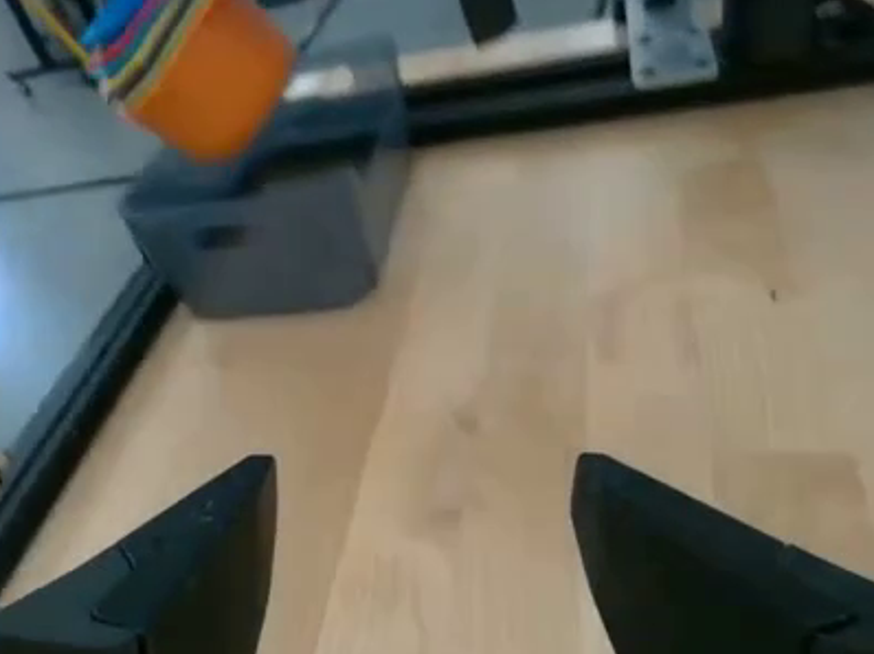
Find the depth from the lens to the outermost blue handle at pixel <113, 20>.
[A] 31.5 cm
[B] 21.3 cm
A
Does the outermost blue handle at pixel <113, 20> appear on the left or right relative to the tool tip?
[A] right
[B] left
B
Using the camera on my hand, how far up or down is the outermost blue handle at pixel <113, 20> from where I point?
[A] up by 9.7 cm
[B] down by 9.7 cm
A
